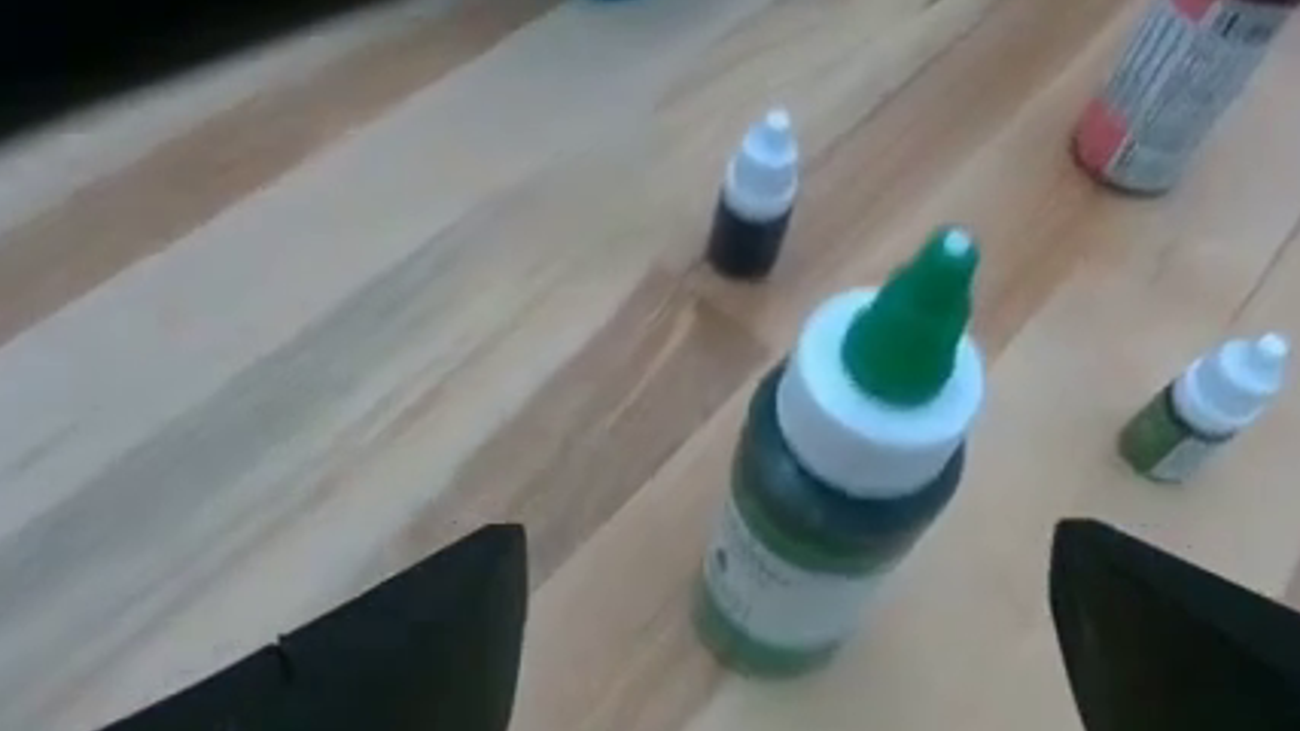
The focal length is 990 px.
### How wide do my fingers need to spread to hold the tiny bottle at (1210, 403)? Use millimetres.
18

